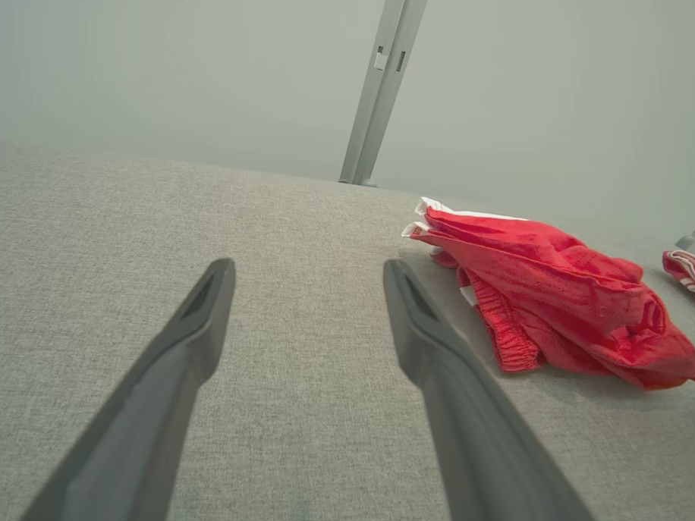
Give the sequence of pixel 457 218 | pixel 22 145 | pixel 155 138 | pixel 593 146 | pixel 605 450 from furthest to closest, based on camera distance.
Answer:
1. pixel 593 146
2. pixel 155 138
3. pixel 22 145
4. pixel 457 218
5. pixel 605 450

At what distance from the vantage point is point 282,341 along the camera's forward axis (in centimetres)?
22.5

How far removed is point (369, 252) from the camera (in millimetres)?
326

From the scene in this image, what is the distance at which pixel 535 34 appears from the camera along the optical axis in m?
0.717

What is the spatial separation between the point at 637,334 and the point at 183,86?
709 mm

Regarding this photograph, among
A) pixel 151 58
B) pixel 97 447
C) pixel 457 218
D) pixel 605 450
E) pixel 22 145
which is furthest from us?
pixel 151 58

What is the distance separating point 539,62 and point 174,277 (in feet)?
2.668

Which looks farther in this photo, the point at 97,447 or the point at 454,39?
the point at 454,39

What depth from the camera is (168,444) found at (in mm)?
61

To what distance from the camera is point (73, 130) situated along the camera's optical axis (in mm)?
626

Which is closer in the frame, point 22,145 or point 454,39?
point 22,145

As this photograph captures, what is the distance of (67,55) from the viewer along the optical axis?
555mm

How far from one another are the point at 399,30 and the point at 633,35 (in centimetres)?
47.1

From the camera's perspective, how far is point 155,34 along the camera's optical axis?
0.571 m

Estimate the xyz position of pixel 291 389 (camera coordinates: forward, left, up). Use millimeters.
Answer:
(202, 31, -71)

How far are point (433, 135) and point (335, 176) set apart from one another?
0.728ft

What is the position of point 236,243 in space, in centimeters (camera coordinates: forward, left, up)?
(28.8, 8.9, 1.4)

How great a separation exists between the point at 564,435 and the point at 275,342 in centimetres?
17.9

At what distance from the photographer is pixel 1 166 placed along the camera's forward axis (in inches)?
12.02

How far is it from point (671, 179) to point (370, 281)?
106.4 centimetres

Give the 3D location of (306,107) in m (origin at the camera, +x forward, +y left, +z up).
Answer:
(0.699, 0.077, 0.297)

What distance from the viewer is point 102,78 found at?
589 millimetres

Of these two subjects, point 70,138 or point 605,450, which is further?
point 70,138
